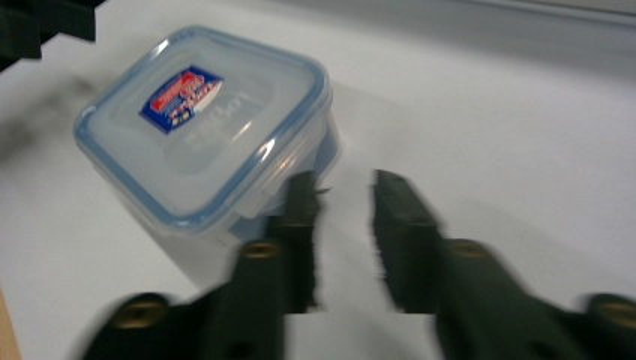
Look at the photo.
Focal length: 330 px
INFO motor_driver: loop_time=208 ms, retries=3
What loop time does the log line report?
The log line reports a loop time of 208 ms.
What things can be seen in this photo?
A clear plastic container with a blue-rimmed lid and a label sits on a white surface, with dark gripper fingers in front.
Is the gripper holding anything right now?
No, there is nothing held between the gripper's fingers.
From the camera, how far is the container at (203,128), in centimetres? Just the number.
13.6
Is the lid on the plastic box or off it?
The lid is on the box.
